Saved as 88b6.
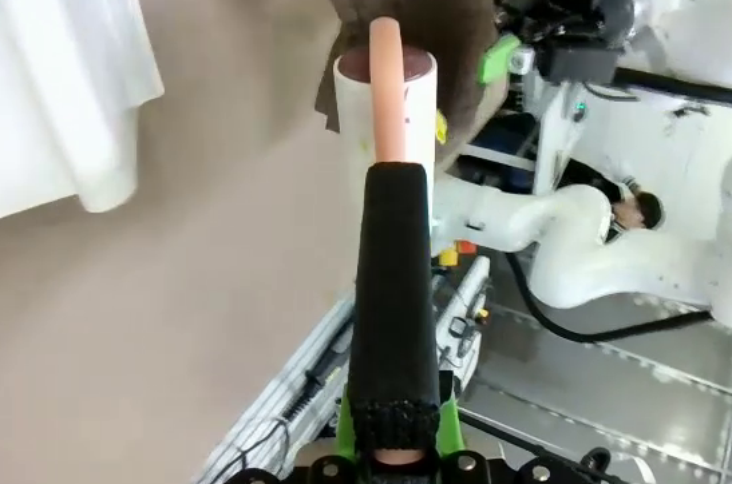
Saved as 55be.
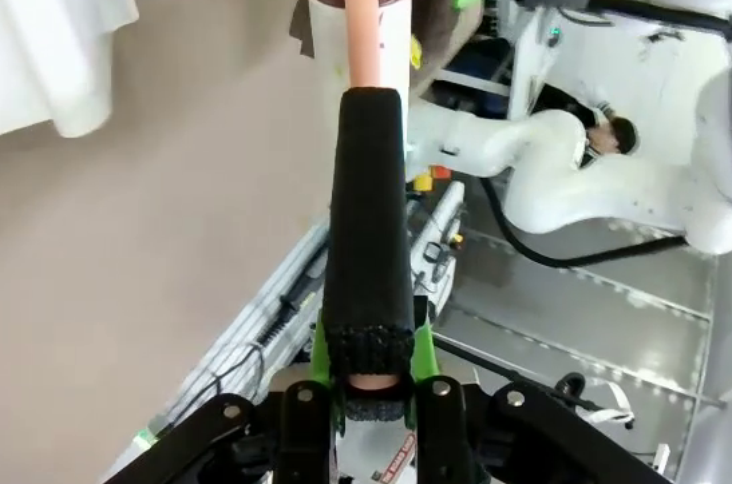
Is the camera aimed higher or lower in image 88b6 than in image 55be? higher
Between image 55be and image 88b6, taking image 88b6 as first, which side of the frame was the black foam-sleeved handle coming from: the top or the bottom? the bottom
